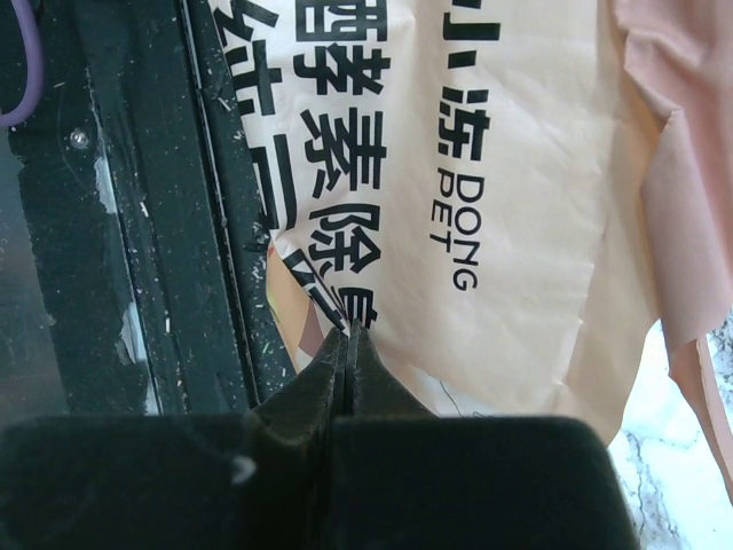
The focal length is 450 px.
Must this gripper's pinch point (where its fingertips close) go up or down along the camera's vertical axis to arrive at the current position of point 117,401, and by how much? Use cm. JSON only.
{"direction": "down", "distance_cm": 6.2}

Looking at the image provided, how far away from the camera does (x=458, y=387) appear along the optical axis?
147mm

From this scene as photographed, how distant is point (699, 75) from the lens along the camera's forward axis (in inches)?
4.32

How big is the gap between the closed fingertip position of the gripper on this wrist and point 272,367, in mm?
165

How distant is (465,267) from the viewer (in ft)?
0.450

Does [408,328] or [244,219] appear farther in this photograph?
[244,219]

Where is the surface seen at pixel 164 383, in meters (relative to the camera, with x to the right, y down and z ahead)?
(-0.134, 0.069, 0.292)

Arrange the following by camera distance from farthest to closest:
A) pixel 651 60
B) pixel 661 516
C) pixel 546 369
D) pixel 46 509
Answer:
pixel 661 516
pixel 546 369
pixel 651 60
pixel 46 509

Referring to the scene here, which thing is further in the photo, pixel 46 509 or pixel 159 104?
pixel 159 104

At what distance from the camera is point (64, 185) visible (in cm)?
28.4

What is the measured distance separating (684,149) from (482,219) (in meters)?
0.053

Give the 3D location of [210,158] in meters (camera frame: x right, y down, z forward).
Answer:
(-0.102, -0.076, 0.286)

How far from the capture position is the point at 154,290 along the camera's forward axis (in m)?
0.290

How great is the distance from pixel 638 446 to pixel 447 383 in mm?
199

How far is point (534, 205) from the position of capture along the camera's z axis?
0.130 metres

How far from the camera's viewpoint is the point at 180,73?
0.911 ft

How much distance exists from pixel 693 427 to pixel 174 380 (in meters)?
0.325

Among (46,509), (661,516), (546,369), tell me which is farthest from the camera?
(661,516)

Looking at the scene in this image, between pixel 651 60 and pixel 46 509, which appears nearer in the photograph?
pixel 46 509

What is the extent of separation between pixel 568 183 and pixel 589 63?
0.031 metres

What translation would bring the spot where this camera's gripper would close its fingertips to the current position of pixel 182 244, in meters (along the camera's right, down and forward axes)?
(-0.113, -0.041, 0.136)

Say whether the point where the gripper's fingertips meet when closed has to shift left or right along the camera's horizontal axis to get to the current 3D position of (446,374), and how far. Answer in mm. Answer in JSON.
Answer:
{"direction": "right", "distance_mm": 31}

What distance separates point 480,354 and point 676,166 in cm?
7.5

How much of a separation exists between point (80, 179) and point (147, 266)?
69 millimetres

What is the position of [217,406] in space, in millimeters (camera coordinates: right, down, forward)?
(-100, 84, 292)

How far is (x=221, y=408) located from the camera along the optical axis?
0.293 m

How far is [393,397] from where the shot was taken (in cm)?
8.8
